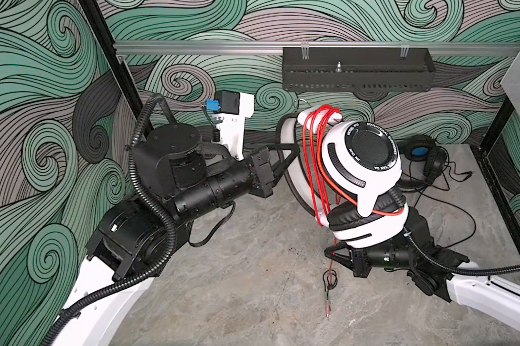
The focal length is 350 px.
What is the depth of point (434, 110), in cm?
118.3
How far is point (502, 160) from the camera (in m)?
1.204
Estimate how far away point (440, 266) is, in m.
0.588
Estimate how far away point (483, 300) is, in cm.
53.5
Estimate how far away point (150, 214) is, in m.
0.384
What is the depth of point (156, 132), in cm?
38.4
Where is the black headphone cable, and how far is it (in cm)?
(469, 173), 117.3 cm
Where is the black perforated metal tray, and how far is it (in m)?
(392, 70), 0.992 m
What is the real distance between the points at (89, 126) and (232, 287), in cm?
56.9
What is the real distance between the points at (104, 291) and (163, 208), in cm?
10.2
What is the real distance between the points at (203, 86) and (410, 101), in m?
0.680
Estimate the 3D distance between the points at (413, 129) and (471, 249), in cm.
46.5
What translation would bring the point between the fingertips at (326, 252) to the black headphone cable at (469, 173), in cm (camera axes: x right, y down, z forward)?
51.0, -17.7, 40.9
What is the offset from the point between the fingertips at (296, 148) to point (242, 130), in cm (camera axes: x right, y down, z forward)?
-6.9, -1.8, -7.6
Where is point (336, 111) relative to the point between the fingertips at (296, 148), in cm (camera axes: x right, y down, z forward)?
5.3, -3.9, -9.8
